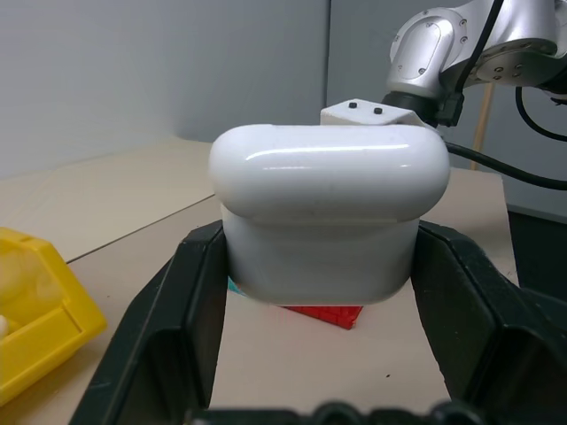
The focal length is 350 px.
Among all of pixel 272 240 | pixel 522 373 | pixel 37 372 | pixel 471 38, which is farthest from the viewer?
pixel 471 38

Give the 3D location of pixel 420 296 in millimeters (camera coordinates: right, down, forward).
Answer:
(34, 21, 87)

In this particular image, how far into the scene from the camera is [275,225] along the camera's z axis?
0.081m

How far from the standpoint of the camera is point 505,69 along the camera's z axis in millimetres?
274

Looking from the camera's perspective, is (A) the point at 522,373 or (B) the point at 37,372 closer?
(A) the point at 522,373

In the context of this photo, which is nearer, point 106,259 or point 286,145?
point 286,145

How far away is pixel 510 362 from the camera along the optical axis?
0.061 metres

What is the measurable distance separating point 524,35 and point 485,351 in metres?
0.277

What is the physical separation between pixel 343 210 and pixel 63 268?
0.201 m

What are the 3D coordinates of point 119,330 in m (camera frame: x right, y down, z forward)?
(-0.030, 0.021, 0.062)

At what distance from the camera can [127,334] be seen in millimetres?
62

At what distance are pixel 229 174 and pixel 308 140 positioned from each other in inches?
0.68

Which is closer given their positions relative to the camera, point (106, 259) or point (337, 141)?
point (337, 141)

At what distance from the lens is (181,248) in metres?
0.080

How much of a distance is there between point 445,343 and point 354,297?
2.4 centimetres

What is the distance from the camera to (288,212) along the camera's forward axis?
0.239 ft

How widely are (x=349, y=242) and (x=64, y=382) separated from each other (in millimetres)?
204

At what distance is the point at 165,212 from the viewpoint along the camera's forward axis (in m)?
0.453

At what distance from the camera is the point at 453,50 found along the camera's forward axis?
26.7 cm

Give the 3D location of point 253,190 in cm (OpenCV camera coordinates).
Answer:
(-0.6, -0.5, 7.0)

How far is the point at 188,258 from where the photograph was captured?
0.247 feet

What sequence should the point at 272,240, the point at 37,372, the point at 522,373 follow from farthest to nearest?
1. the point at 37,372
2. the point at 272,240
3. the point at 522,373

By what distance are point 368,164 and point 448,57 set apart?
0.254 meters
